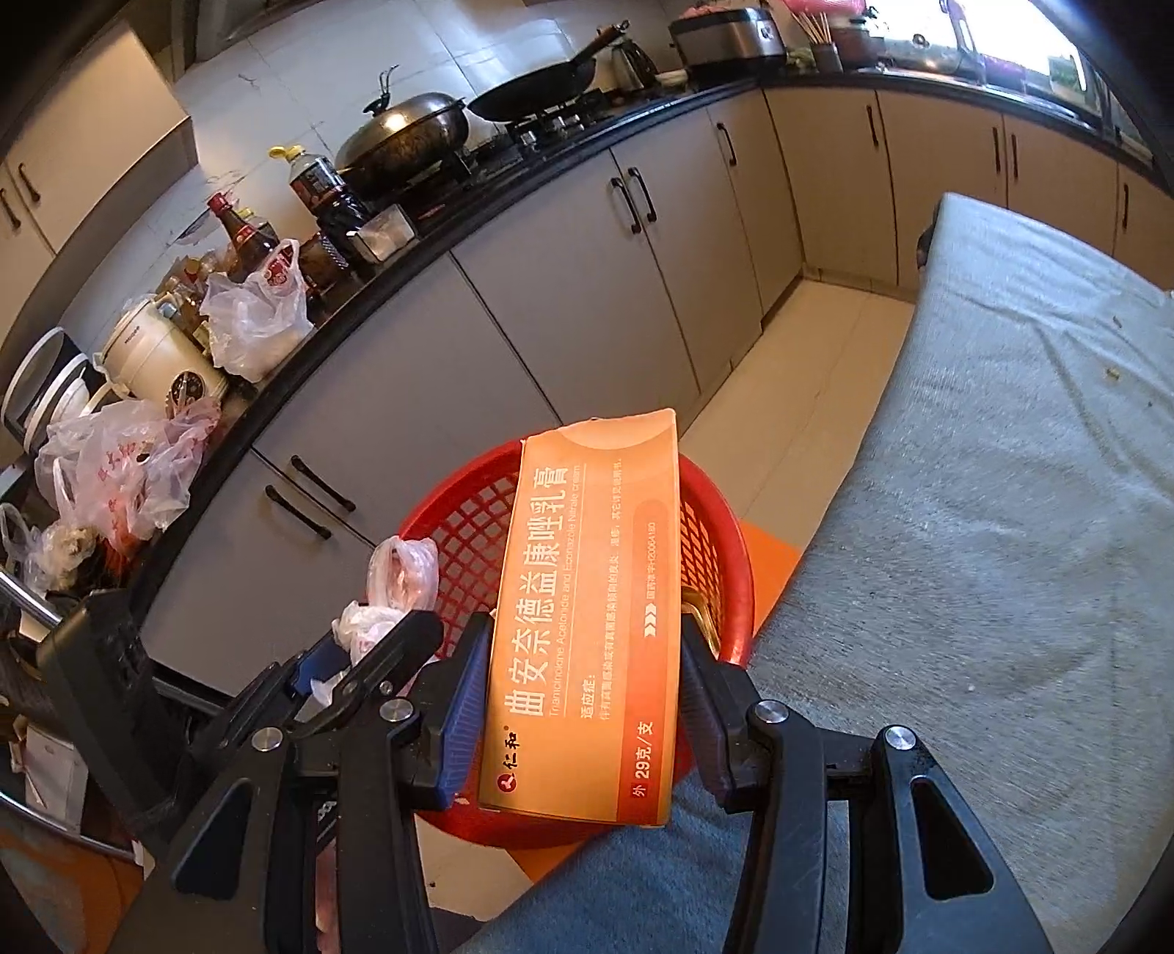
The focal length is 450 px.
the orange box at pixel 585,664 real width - 4.4 centimeters
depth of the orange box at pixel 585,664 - 9.8 centimeters
